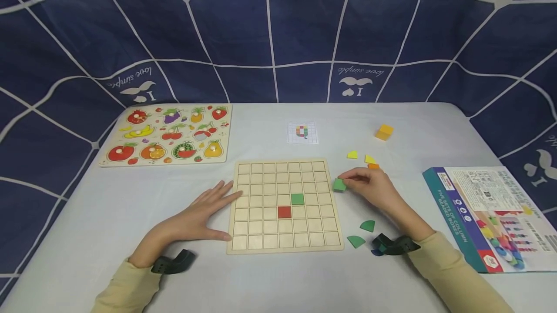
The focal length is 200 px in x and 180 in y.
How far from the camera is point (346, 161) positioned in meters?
0.49

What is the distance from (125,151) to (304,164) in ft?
1.46

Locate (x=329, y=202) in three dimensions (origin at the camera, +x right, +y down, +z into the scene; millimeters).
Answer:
(102, 110, 429)

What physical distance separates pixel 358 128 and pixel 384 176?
0.22 meters

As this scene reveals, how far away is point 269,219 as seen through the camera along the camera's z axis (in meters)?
0.41

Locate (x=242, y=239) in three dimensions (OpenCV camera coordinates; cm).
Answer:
(-7.6, 17.7, 38.4)

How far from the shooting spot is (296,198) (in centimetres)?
43.2

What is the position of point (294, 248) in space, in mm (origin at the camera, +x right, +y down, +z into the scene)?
(23, 192, 376)

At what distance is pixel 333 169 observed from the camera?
475 millimetres

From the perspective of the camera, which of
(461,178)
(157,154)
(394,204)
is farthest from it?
(157,154)

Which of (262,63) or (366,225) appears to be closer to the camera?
(366,225)

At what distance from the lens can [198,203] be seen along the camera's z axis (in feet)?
1.32

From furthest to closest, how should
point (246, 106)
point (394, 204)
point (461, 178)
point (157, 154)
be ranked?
point (246, 106) → point (157, 154) → point (461, 178) → point (394, 204)

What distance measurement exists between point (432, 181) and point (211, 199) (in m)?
0.48

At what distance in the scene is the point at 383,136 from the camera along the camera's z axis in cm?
52.4

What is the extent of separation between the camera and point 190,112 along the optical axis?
0.58 m

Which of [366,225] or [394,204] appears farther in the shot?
[366,225]

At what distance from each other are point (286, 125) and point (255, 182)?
0.21 metres

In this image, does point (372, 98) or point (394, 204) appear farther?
point (372, 98)

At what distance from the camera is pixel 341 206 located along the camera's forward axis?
1.385 ft

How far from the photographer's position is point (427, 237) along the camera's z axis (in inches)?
12.38

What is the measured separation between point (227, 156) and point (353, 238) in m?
0.34

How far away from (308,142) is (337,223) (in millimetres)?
230
